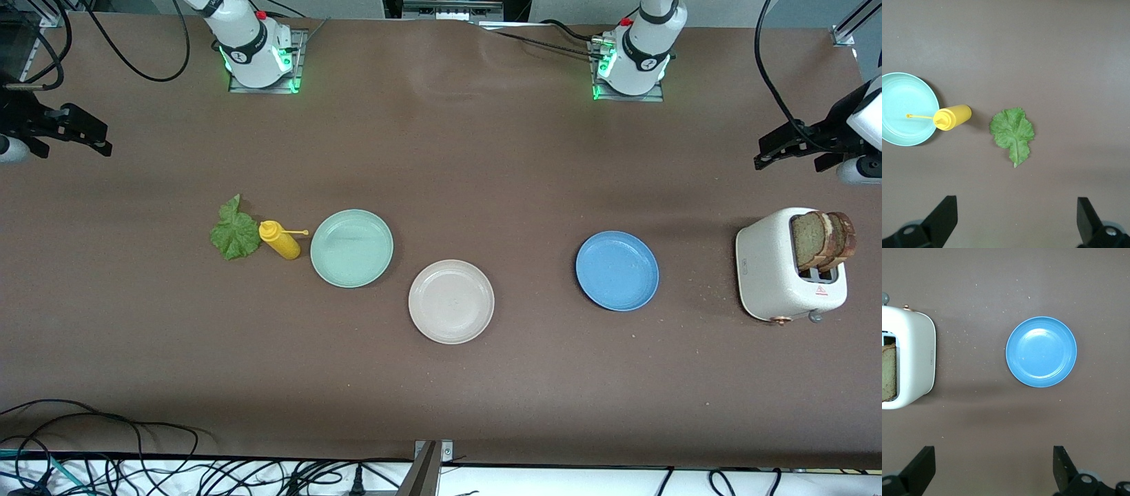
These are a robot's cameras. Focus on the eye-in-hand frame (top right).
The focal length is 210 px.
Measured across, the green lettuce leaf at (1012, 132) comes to 11.3 cm.
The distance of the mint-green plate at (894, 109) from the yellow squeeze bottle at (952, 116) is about 25.1 cm.
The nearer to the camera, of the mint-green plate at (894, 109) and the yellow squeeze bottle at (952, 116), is the yellow squeeze bottle.
